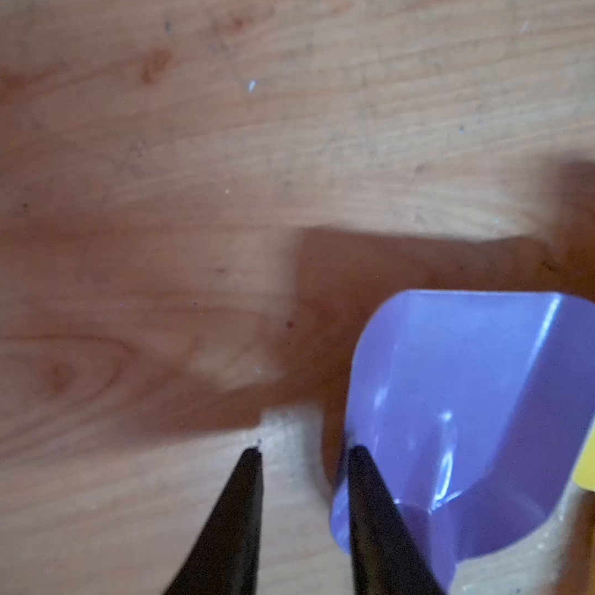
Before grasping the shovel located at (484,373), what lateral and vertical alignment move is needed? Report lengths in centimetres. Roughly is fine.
right 5, then up 1

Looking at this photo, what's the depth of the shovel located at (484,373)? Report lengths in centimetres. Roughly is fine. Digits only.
10

